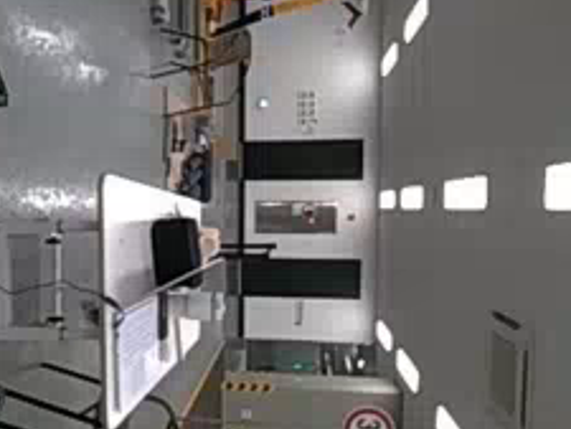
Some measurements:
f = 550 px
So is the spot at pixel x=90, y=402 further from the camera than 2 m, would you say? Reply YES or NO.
YES
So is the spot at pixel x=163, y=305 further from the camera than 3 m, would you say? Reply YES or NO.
NO
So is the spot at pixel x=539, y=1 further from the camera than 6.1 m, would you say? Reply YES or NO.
NO
